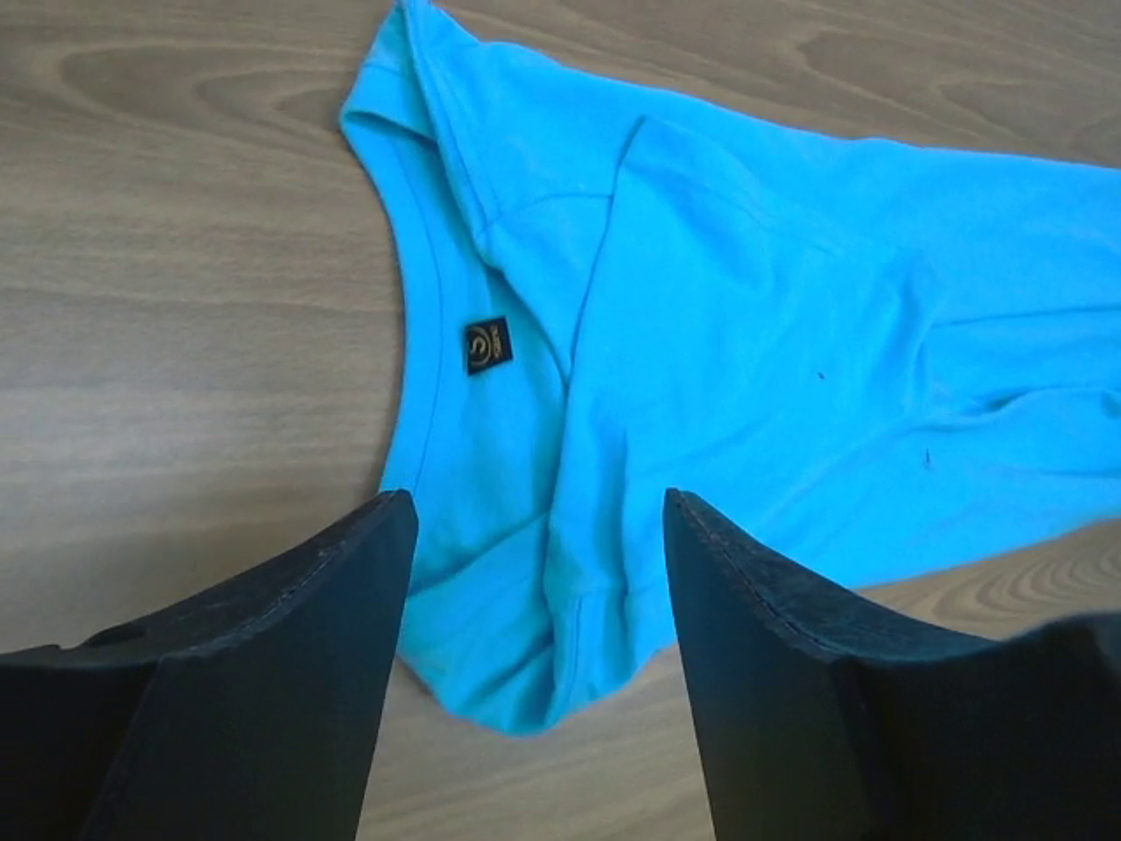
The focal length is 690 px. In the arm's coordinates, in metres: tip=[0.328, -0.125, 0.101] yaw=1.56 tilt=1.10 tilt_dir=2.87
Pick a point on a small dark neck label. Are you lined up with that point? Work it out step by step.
Small dark neck label: pixel (487, 337)
Going straight down, the gripper lands at: (430, 515)
Gap right in the image ≈ 0.015 m
Gap up in the image ≈ 0.060 m
Image right, in the arm's axes = (cos(yaw), sin(yaw)) = (cos(1.56), sin(1.56)) = (0.011, 1.000)
Image up, in the arm's axes = (-sin(yaw), cos(yaw)) = (-1.000, 0.011)
Move = gap right * image right + gap up * image up = 0.015 * (0.011, 1.000) + 0.060 * (-1.000, 0.011) = (-0.060, 0.016) m
Goal = tip + move = (0.328, -0.125) + (-0.060, 0.016) = (0.268, -0.109) m
Length of the move = sqrt((-0.060)^2 + 0.016^2) = 0.062 m
Lined up (within 0.02 m)? 0.062 >= 0.02, so no
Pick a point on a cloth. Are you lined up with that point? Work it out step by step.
Cloth: pixel (846, 340)
Going straight down, the gripper lands at: (430, 515)
Gap right in the image ≈ 0.175 m
Gap up in the image ≈ 0.075 m
Image right, in the arm's axes = (cos(yaw), sin(yaw)) = (cos(1.56), sin(1.56)) = (0.011, 1.000)
Image up, in the arm's axes = (-sin(yaw), cos(yaw)) = (-1.000, 0.011)
Move = gap right * image right + gap up * image up = 0.175 * (0.011, 1.000) + 0.075 * (-1.000, 0.011) = (-0.073, 0.176) m
Goal = tip + move = (0.328, -0.125) + (-0.073, 0.176) = (0.255, 0.051) m
Length of the move = sqrt((-0.073)^2 + 0.176^2) = 0.191 m
Lined up (within 0.02 m)? 0.191 >= 0.02, so no
